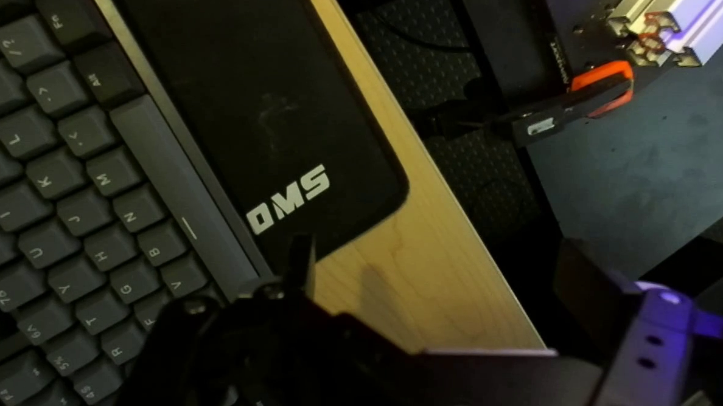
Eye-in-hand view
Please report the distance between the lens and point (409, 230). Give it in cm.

Point (409, 230) sits about 26.7 centimetres away.

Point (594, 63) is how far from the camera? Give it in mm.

The camera is 290 millimetres from point (594, 63).

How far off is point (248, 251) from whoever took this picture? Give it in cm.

Approximately 22.3 centimetres.

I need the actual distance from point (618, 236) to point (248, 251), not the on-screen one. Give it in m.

Roughly 0.296 metres.

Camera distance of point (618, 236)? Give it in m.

The camera is 0.361 metres from point (618, 236).

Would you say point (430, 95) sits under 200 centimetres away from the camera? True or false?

true

